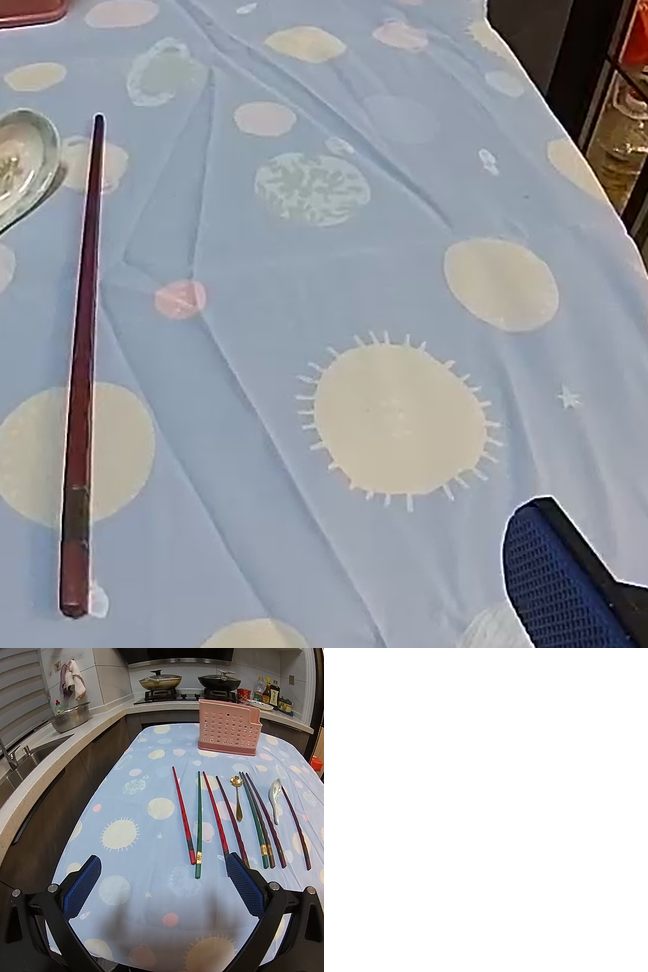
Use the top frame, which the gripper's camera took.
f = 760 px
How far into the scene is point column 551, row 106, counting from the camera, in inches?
48.4
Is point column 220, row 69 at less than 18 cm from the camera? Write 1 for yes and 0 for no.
0
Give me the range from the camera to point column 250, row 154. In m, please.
0.343
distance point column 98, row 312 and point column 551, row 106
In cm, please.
113.0
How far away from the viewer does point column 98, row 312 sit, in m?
0.268
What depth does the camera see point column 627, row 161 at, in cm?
138.4
